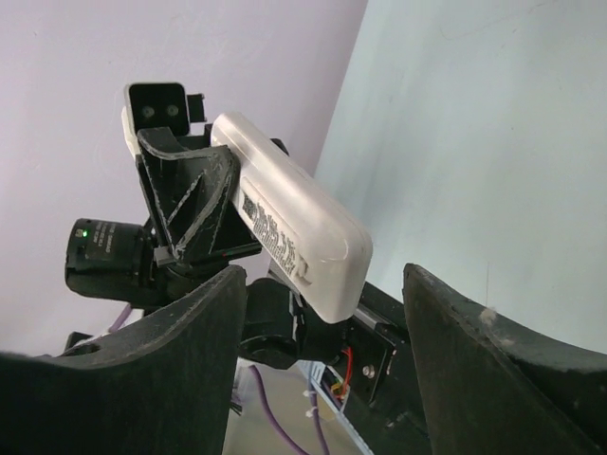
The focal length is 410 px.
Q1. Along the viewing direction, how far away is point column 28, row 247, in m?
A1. Close to 0.638 m.

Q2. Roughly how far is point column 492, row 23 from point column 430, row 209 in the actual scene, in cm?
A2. ~20.2 cm

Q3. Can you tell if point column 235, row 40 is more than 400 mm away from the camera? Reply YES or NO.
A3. YES.

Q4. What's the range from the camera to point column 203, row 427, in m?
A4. 0.101 m.

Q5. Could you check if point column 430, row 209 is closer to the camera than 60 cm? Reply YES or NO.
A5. YES.

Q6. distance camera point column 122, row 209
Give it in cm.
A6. Looks like 67.8 cm.

